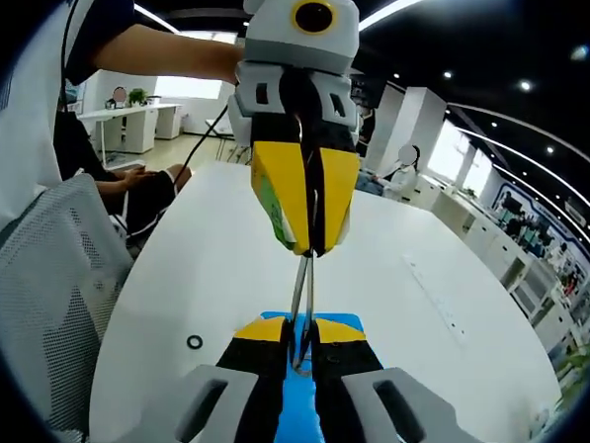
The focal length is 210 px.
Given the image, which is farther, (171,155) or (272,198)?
(171,155)

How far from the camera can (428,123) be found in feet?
10.753

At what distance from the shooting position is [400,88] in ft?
11.810

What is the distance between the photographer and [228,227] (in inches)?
15.96

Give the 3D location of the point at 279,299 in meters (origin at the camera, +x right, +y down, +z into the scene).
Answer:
(-0.024, 0.114, 0.292)

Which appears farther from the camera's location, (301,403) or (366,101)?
(366,101)

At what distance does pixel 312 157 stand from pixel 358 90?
206.1 cm

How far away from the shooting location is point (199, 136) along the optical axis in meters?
3.881

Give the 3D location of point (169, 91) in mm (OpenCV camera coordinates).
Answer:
(-2733, -2809, 3257)

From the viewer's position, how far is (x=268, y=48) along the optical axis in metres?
0.101

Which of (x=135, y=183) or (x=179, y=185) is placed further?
(x=179, y=185)

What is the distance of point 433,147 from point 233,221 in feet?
15.494

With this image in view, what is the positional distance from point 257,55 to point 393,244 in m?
0.562

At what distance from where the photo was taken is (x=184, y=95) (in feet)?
11.142

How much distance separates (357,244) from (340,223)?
425mm

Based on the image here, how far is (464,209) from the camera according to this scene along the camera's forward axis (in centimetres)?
218.3

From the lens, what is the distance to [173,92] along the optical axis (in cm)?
329.3
